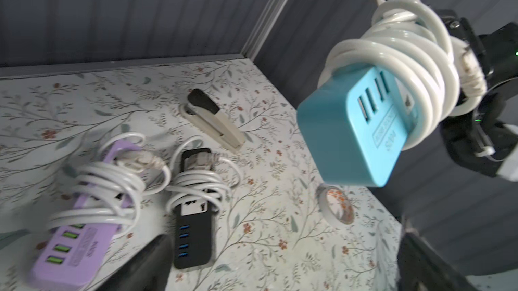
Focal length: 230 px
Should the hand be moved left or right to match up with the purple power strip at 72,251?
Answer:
left
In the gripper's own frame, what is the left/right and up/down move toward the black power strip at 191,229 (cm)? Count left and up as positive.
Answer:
(12.3, -17.9)
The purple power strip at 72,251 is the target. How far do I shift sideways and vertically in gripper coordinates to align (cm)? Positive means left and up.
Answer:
(20.5, -12.3)
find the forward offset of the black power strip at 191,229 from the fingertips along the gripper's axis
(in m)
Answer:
0.148
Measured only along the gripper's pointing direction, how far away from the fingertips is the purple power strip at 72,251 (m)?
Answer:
0.081
